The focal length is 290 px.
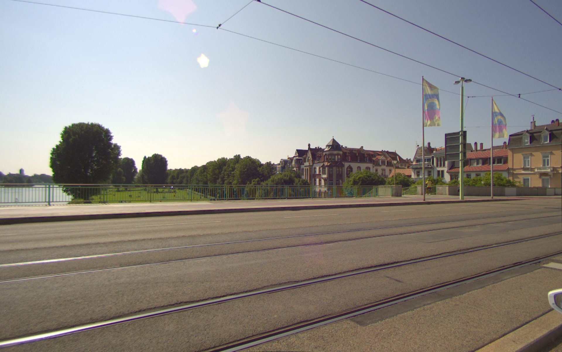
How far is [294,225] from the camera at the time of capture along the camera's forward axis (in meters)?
8.70

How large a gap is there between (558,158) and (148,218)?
62569 mm

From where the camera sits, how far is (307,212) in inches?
543

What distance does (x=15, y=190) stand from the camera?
14564mm

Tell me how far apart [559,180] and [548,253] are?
5780cm

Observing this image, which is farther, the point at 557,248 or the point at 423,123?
the point at 423,123

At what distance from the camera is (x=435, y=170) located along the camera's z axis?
225ft

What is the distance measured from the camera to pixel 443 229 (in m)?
8.50

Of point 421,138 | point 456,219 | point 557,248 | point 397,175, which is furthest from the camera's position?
point 397,175

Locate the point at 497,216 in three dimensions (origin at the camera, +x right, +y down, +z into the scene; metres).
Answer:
(8.77, 1.52, 11.80)

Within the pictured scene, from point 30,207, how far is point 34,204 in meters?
1.52

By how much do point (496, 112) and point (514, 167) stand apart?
32437 mm

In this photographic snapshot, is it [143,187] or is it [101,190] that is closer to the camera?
[101,190]

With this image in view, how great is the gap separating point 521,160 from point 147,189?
62.8m

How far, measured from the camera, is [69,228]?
28.1 feet

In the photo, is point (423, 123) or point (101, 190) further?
point (423, 123)

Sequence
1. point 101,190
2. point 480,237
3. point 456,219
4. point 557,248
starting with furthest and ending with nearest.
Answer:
point 101,190, point 456,219, point 480,237, point 557,248

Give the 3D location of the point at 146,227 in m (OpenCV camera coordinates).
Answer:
(-4.17, 1.44, 8.79)

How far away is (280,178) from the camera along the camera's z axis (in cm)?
4676

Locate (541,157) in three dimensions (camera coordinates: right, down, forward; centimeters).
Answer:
(4461, -339, 4970)

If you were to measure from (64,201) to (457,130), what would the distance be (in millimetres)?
30779

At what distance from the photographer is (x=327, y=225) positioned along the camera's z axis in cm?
886

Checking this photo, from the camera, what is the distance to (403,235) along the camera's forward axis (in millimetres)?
7532
